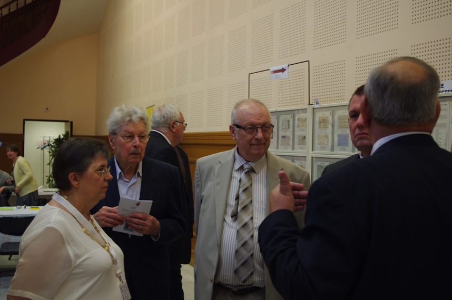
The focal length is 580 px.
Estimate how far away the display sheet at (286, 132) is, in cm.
479.3
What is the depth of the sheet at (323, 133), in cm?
411.4
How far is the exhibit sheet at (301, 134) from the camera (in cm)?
437.9
